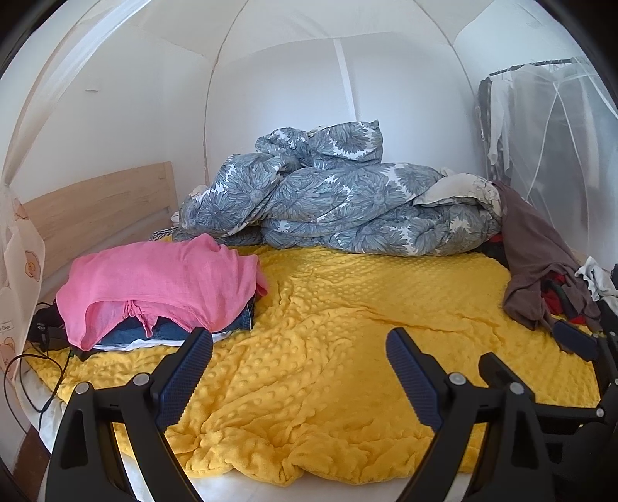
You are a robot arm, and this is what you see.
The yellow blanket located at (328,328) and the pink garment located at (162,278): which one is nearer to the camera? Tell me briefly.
The pink garment is closer.

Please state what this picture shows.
The picture shows a bed with bedding and clothes on it, seen from behind dark gripper fingers.

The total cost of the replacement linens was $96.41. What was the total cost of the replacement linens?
The total cost of the replacement linens was $96.41.

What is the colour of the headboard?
Pale wood brown

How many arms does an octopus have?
An octopus has eight arms.

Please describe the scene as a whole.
A bed stands beneath what appears to be a sheer white canopy, with piles of fabric and clothing resting on it. Black gripper fingers extend into the foreground, and dark cables are visible at the left. Pale walls form the background.

